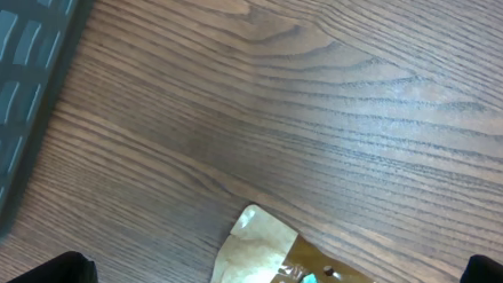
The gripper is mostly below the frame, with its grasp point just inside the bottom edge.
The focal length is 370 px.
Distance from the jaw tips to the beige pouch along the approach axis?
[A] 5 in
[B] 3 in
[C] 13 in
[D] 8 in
[A] 5 in
